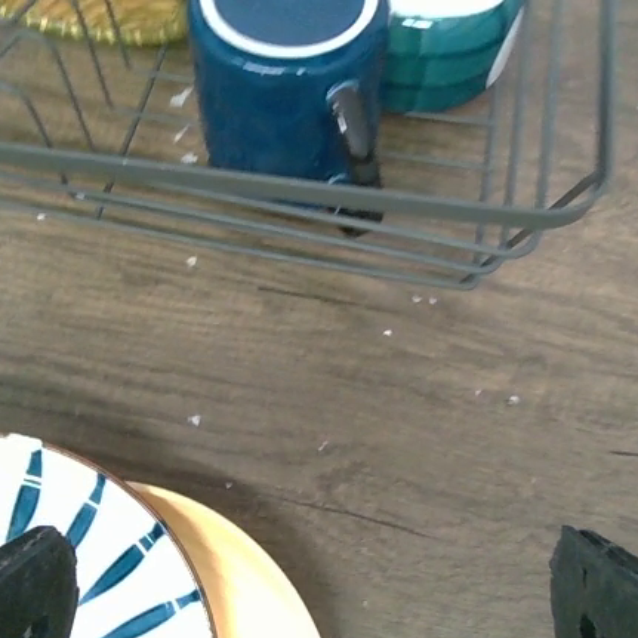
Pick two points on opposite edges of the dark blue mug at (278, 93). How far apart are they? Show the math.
Actual size ~ 7.8 cm
Opposite edges: (197, 93), (378, 93)
Size in the image = 378 - 197 = 181 px
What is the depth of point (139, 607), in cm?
22.2
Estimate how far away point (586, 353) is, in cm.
29.3
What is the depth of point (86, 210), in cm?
31.6
